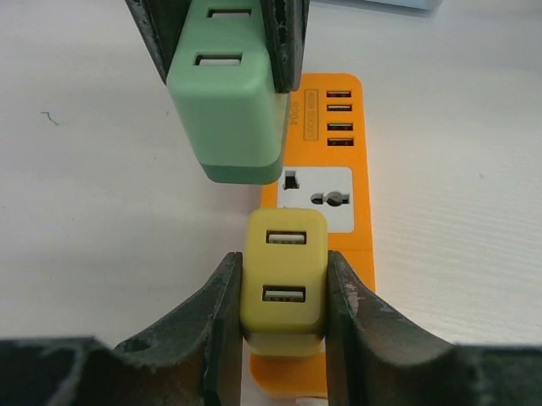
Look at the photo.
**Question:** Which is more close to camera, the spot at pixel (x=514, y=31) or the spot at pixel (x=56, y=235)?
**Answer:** The spot at pixel (x=56, y=235), I think.

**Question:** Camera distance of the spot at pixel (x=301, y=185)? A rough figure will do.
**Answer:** Its depth is about 19 cm.

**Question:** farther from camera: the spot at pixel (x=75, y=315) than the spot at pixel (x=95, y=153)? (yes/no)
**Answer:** no

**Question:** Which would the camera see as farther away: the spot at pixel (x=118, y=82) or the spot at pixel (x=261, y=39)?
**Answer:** The farther one is the spot at pixel (x=118, y=82).

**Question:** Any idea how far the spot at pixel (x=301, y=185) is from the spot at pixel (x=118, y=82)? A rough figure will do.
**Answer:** About 16 cm apart.

